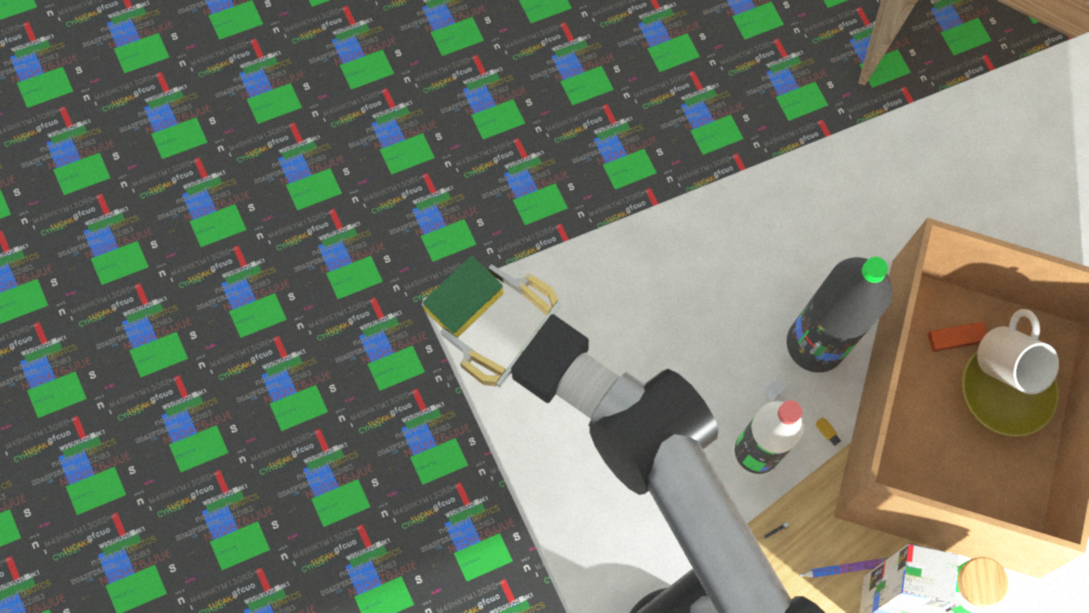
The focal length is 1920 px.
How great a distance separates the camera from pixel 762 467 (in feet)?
8.616

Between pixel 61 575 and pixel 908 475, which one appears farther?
pixel 61 575

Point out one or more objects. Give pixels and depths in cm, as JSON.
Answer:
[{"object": "mug", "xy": [1018, 356], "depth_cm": 262.9}, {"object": "marker", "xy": [844, 568], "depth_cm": 262.9}]

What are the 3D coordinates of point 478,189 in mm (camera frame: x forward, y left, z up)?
(3545, 122, 216)

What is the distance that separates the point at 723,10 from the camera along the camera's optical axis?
3.731 metres

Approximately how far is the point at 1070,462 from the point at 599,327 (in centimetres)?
68.1

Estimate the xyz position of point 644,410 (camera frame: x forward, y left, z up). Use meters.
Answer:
(2.329, -0.121, -0.126)

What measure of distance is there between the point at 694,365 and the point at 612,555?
30.1cm

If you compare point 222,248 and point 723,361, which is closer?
point 723,361

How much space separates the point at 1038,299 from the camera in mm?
2767

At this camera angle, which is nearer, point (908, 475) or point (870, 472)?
point (870, 472)

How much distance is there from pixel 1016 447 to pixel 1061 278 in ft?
0.820

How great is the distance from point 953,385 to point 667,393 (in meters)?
0.597

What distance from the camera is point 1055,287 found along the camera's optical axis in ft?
8.910

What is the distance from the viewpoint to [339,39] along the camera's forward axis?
3614 mm

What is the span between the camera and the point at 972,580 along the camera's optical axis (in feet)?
8.209

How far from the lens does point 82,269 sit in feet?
11.171

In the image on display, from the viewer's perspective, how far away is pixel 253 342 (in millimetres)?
3396
